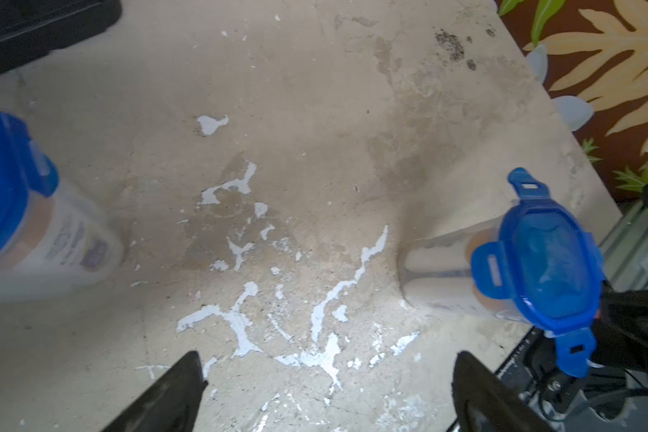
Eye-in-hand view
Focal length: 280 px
the lid @ (538, 268) ahead of fingertips along the gripper's axis:
8.2 centimetres.
the lid @ (538, 268) side relative to gripper (left/right):
Right.
